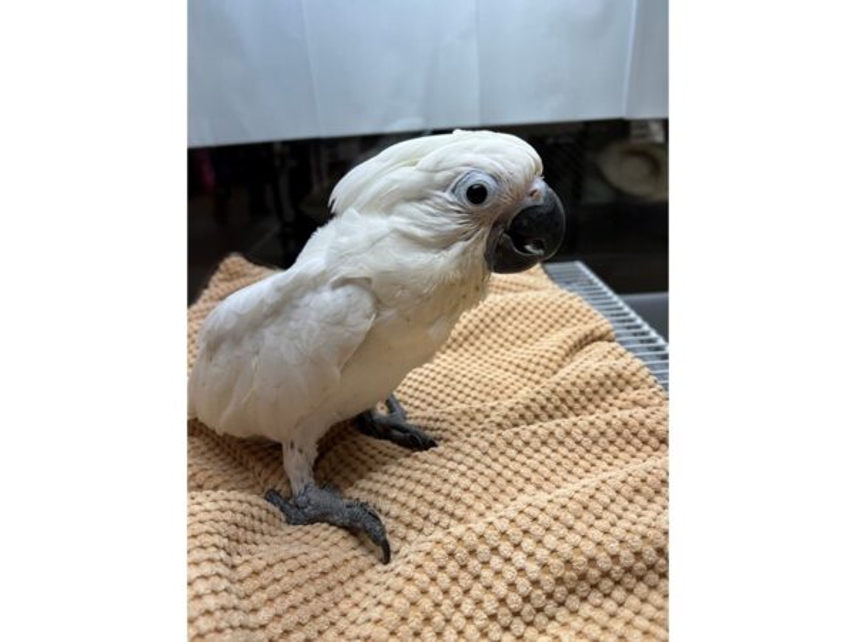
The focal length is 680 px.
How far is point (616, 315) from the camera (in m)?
0.500
